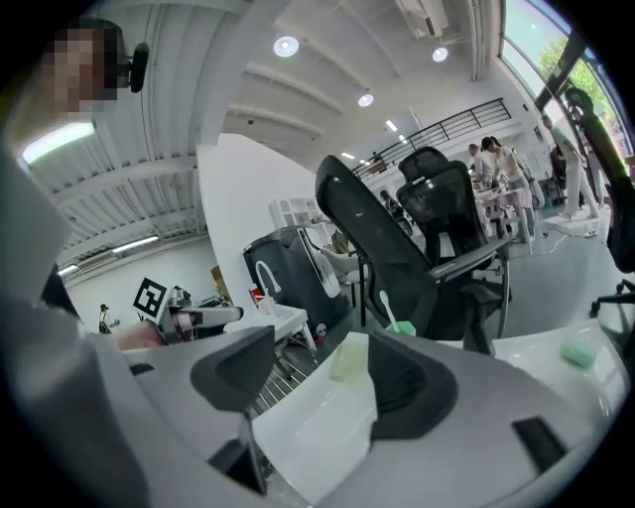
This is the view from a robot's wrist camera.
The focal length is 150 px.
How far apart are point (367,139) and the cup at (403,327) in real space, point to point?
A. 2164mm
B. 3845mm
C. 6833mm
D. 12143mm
C
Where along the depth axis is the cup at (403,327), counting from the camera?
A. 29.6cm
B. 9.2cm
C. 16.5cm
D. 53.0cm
A
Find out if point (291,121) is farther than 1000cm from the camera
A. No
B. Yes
A
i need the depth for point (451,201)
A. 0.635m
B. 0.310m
A
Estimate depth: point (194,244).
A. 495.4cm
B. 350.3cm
B
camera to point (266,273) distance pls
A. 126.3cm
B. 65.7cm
A
